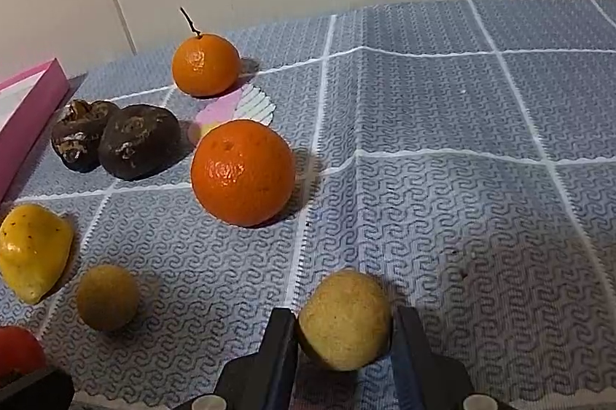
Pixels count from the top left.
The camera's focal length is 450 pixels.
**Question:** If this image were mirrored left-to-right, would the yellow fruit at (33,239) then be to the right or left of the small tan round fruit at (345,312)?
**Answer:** right

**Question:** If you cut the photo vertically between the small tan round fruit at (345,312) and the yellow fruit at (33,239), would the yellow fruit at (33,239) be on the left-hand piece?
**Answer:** yes

